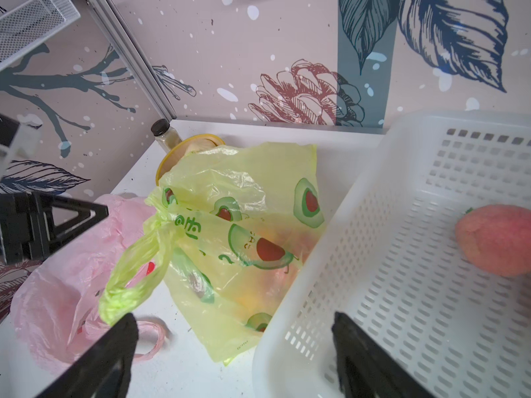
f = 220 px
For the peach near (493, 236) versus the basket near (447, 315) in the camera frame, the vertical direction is up.
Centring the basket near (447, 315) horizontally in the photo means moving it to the left.
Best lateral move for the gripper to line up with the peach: right.
